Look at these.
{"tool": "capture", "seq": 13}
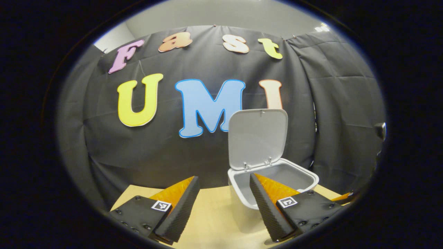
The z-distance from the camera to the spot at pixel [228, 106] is 22.1 in.
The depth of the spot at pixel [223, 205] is 16.3 in.
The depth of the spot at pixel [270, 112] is 12.2 in.
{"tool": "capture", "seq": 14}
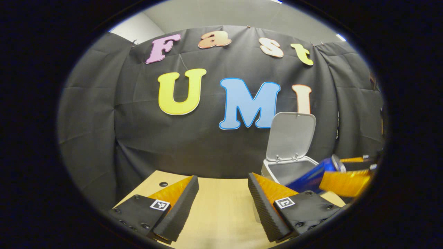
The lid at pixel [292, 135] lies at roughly 13.6 in from the camera.
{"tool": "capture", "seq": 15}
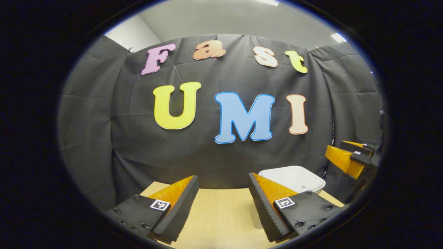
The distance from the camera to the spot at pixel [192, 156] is 24.1 in.
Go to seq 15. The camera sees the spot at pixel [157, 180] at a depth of 24.3 in.
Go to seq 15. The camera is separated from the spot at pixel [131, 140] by 23.5 in.
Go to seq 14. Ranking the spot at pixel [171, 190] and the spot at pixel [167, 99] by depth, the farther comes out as the spot at pixel [167, 99].
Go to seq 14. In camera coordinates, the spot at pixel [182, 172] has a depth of 25.3 in.
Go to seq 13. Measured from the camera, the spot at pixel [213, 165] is 21.7 in away.
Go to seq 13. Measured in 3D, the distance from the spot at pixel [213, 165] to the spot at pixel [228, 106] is 14.1 in.
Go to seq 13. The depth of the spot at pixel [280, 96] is 24.8 in.
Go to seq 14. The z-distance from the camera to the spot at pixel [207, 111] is 23.8 in.
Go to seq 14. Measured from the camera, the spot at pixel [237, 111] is 23.5 in away.
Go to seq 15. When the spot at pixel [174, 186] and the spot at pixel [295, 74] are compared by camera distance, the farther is the spot at pixel [295, 74].
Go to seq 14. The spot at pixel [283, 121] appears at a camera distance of 13.2 in.
